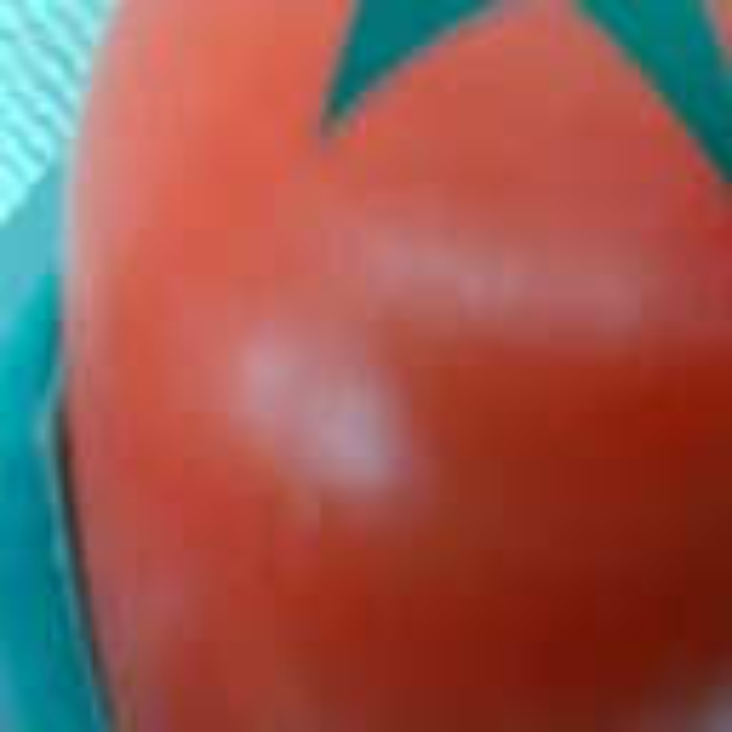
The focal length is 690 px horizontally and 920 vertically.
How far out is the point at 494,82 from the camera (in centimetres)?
4.5

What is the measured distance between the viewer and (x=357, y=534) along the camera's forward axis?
43 mm

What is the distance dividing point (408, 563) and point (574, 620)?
0.034ft

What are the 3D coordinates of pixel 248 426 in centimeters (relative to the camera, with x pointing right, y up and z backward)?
(-0.8, -0.3, -4.5)

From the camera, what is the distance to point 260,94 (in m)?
0.05

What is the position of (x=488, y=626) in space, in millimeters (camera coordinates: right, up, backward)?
(8, -12, -43)

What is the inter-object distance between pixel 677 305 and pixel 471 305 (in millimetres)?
13

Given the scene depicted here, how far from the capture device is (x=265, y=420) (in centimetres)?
4.4

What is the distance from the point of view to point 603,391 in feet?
0.14

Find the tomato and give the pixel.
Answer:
(431, 403)

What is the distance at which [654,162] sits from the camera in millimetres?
44

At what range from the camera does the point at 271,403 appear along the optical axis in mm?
44

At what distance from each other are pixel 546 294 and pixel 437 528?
0.041ft

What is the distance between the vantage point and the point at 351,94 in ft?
0.15

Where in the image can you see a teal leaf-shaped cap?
(637, 42)
